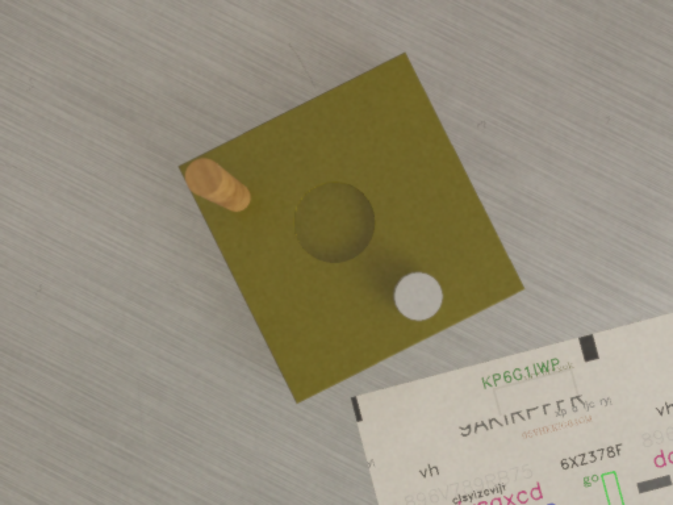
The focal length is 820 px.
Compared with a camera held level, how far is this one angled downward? Approximately 89°
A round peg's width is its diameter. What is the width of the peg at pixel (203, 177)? Approximately 1.0 cm
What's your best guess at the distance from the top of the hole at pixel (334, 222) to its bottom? Approximately 0.3 cm
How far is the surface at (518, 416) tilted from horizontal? Approximately 0°
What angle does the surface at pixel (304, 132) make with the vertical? Approximately 90°
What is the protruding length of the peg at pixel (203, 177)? Approximately 6.6 cm
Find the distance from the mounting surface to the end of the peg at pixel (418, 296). Approximately 0.8 cm
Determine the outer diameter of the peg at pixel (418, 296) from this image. Approximately 1.6 cm
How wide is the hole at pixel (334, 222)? Approximately 2.8 cm
